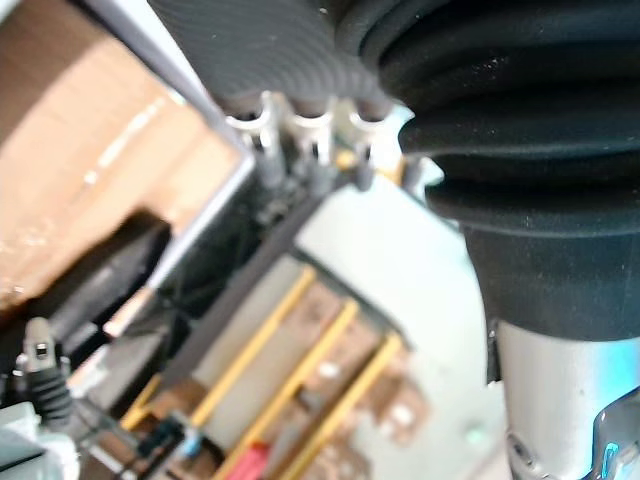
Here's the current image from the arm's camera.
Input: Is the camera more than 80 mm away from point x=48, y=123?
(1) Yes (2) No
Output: (1) Yes
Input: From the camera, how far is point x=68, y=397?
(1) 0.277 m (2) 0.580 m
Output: (1) 0.277 m
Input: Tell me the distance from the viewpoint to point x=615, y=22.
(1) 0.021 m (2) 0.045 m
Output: (2) 0.045 m
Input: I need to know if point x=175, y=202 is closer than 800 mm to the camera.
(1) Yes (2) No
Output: (1) Yes
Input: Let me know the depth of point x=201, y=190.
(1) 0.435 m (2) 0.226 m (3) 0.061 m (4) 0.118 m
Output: (1) 0.435 m
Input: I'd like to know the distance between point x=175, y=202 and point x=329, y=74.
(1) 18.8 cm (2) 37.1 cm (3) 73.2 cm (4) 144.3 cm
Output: (2) 37.1 cm
